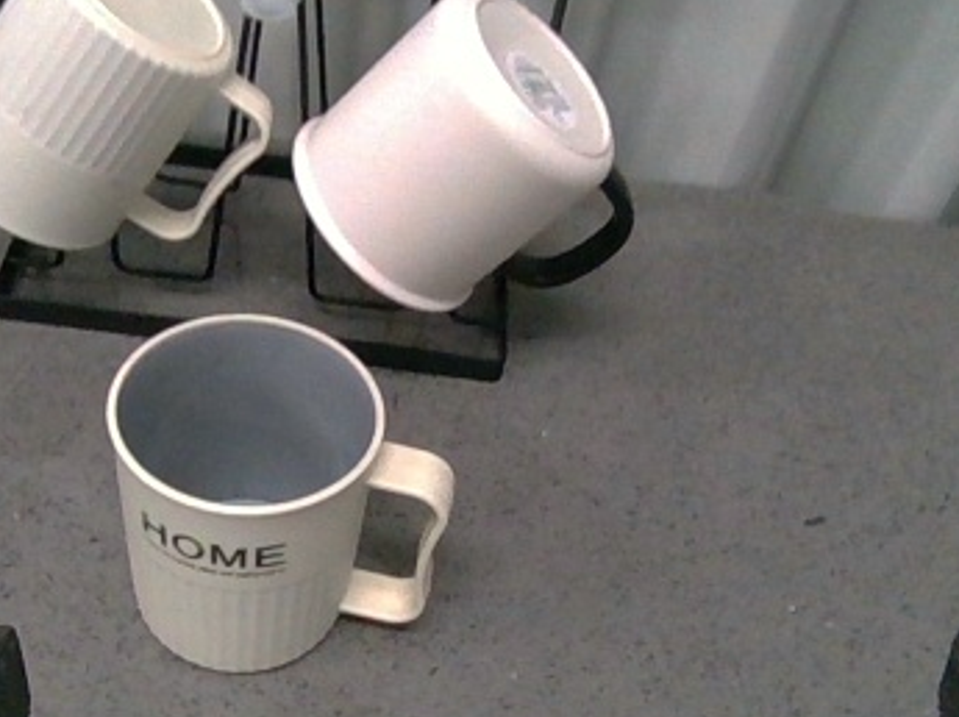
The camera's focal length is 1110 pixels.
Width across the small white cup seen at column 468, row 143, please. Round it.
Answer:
12 centimetres or so.
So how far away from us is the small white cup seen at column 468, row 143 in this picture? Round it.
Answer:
Close to 38 centimetres.
